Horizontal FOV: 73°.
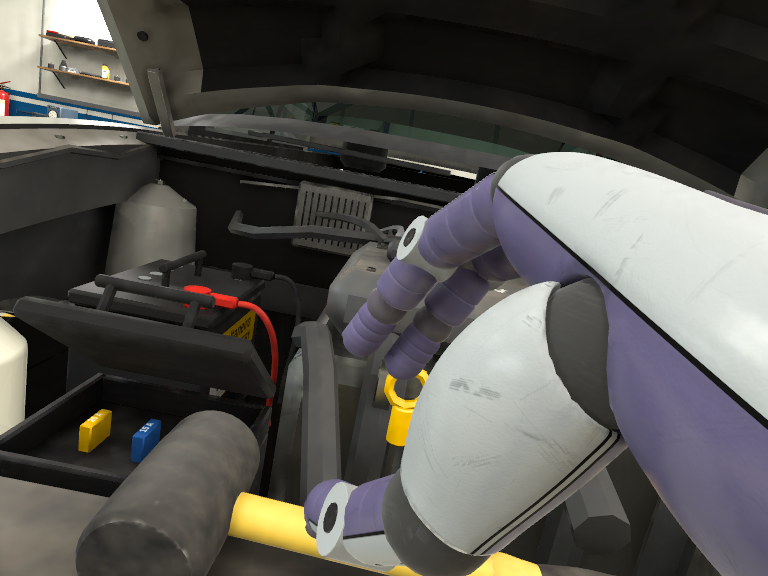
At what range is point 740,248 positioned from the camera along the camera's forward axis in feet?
0.213

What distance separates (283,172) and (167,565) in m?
1.096

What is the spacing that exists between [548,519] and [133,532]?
0.381 m

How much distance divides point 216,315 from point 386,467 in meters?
0.320

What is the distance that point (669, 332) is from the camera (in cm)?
6.4

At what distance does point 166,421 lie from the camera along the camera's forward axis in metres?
0.458

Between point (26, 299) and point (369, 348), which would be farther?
point (26, 299)

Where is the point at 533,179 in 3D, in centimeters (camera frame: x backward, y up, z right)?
(-11.1, 2.3, 3.2)

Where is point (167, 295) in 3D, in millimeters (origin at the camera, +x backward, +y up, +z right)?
(-364, -5, -151)

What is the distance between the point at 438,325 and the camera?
0.197 m

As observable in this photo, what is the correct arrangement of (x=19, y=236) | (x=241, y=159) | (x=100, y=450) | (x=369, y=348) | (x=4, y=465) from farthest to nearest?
1. (x=241, y=159)
2. (x=19, y=236)
3. (x=100, y=450)
4. (x=4, y=465)
5. (x=369, y=348)

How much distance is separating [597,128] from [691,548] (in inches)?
36.29

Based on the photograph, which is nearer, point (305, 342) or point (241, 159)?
point (305, 342)

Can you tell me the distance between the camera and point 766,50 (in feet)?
3.046

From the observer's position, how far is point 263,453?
0.468 meters

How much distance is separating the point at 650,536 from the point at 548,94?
3.037ft

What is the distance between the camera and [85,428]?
1.273 ft

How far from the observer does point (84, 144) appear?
949 mm

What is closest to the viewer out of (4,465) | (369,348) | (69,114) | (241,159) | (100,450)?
(369,348)

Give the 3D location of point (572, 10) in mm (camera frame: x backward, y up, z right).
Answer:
(-930, 493, 335)

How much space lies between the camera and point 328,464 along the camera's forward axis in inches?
13.96

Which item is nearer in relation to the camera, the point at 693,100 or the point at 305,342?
the point at 305,342

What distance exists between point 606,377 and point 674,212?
0.026m
